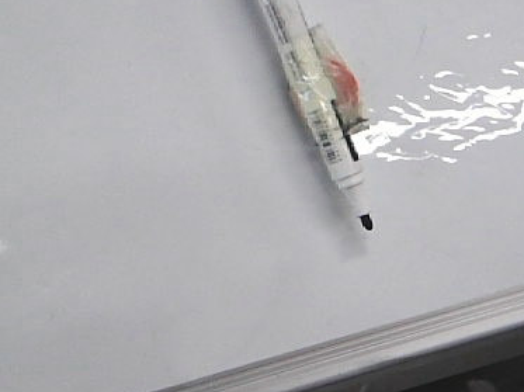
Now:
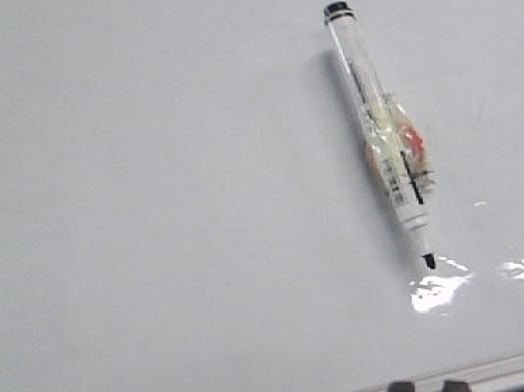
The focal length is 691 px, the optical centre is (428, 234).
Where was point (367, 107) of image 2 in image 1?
[290, 47]
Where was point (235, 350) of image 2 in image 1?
[154, 317]
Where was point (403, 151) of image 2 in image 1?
[334, 99]
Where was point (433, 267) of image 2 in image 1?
[370, 228]
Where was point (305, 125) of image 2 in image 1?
[216, 58]
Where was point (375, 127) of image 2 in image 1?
[300, 72]
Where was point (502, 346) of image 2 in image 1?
[442, 299]
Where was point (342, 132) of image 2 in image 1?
[260, 66]
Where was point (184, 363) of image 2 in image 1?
[98, 332]
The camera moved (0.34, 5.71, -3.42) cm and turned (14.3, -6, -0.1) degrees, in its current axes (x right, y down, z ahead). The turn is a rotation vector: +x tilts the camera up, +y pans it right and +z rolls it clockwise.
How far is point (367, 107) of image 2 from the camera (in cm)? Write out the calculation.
Same point in image 1: (290, 47)
Lens distortion: small
Without the rotation = (290, 47) rotated by (-14.3, 6, 0.1) degrees = (368, 225)
Parallax in y = 225 − 107 = 118 px
Pixels from centre = 225 − 234 = -9 px
Depth = (focal length × move down − pixels from centre × move ahead) ÷ parallax = (691 × 5.71 − (-9) × (-3.42)) ÷ 118 = (3945.61 − 30.78) ÷ 118 = 3914.83 ÷ 118 = 33.2 cm
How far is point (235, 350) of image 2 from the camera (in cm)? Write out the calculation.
Same point in image 1: (154, 317)
Lens distortion: small
Without the rotation = (154, 317) rotated by (-14.3, 6, 0.1) degrees = (220, 494)
Parallax in y = 494 − 350 = 144 px
Pixels from centre = 494 − 234 = 260 px
Depth = (focal length × move down − pixels from centre × move ahead) ÷ parallax = (691 × 5.71 − 260 × (-3.42)) ÷ 144 = (3945.61 − (-889.2)) ÷ 144 = 4834.81 ÷ 144 = 33.6 cm
